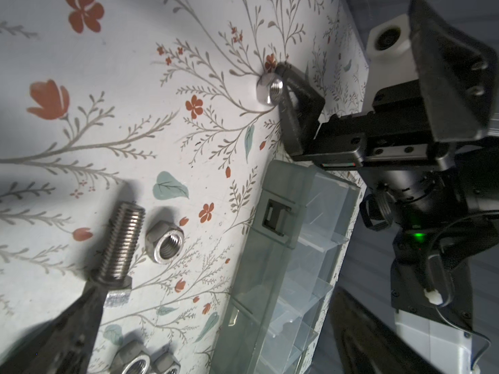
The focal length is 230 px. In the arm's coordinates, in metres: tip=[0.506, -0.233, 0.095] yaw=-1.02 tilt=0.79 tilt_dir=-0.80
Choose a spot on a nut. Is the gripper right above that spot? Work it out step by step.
Nut: at (164, 245)
Spot straight below the gripper: (141, 240)
Gap right in the picture ≈ 0.019 m
Gap up in the picture ≈ -0.015 m
Picture right, in the arm's axes = (cos(yaw), sin(yaw)) = (cos(-1.02), sin(-1.02)) = (0.523, -0.852)
Picture up, in the arm's axes = (-sin(yaw), cos(yaw)) = (0.852, 0.523)
Move = gap right × picture right + gap up × picture up = 0.019 × (0.523, -0.852) + (-0.015) × (0.852, 0.523) = (-0.003, -0.024) m
Target = tip + move = (0.506, -0.233) + (-0.003, -0.024) = (0.503, -0.257) m
Length of the move = √((-0.003)² + (-0.024)²) = 0.024 m
Lined up (within 0.02 m)? 0.024 ≥ 0.02, so no
